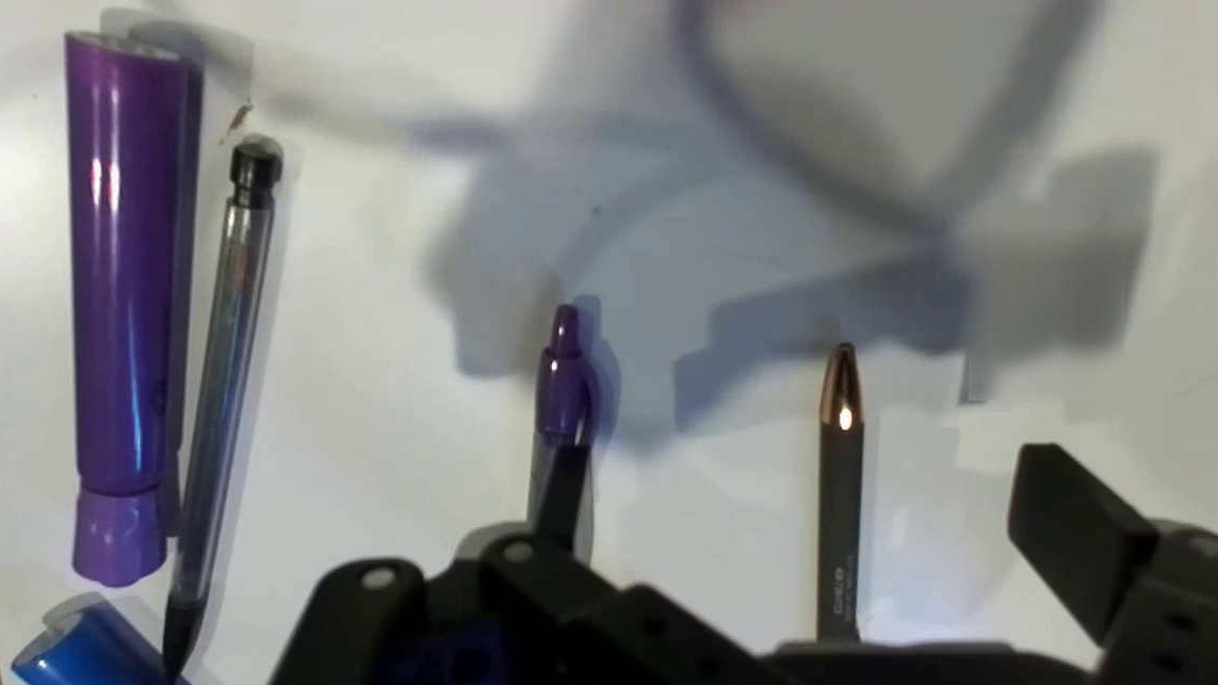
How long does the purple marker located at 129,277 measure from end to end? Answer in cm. 12cm end to end.
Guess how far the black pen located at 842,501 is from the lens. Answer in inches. It's roughly 8in from the lens.
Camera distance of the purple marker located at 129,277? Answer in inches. Somewhere near 6in.
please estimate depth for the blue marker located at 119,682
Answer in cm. The camera is 20cm from the blue marker located at 119,682.
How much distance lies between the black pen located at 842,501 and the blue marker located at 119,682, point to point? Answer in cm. Roughly 19cm.
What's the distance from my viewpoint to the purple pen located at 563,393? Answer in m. The depth is 0.19m.
